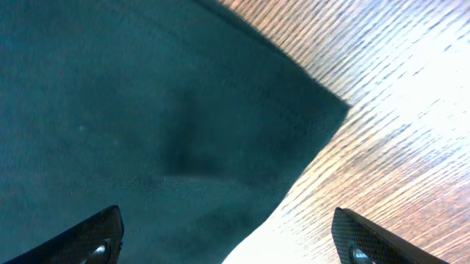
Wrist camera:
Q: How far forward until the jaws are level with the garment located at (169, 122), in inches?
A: 1.2
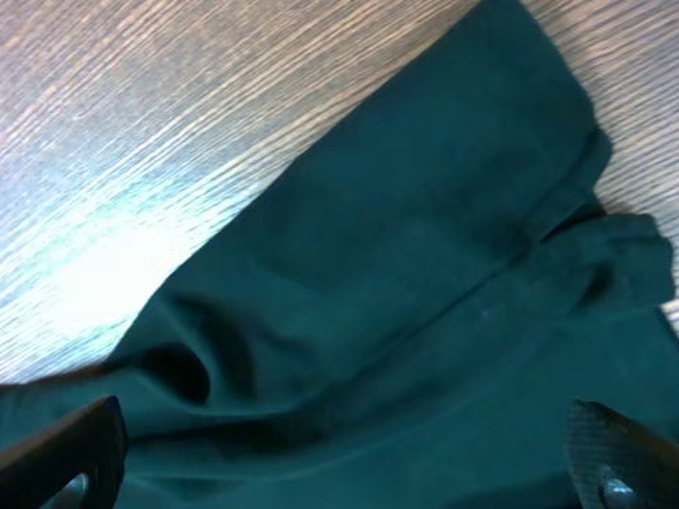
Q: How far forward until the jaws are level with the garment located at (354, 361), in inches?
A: 3.3
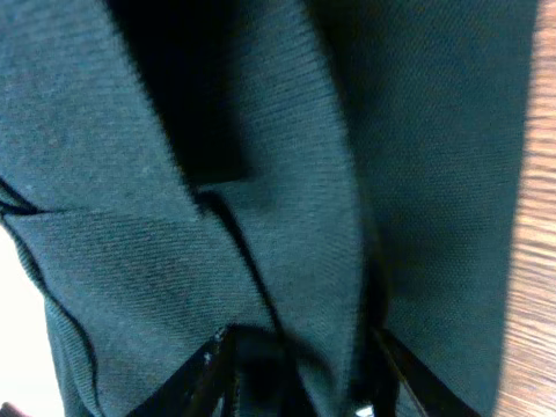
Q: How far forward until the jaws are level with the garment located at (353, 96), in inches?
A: 1.5
